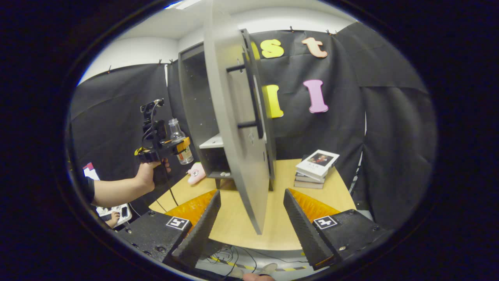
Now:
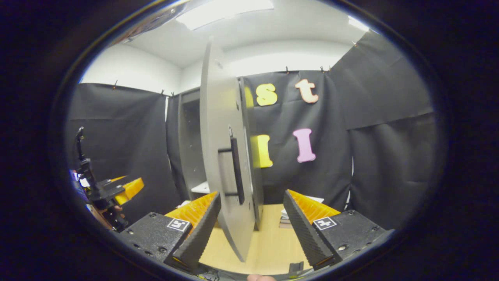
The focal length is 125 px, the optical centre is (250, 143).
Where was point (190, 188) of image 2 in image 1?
[197, 145]
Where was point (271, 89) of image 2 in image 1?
[276, 44]
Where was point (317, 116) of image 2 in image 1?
[327, 70]
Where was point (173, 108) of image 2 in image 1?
[173, 72]
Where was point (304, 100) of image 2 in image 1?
[313, 55]
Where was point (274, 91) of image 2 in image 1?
[280, 45]
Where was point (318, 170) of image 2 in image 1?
[331, 123]
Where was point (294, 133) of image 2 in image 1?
[305, 83]
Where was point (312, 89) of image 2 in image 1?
[320, 46]
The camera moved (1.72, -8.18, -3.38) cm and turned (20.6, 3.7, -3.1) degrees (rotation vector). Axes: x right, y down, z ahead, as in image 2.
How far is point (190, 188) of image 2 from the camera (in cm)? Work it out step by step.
Same point in image 1: (197, 145)
Lens distortion: too large to triangulate
Depth ≈ 63.6 cm
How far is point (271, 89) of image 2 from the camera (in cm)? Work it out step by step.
Same point in image 1: (276, 44)
Lens distortion: too large to triangulate
Depth ≈ 110.5 cm
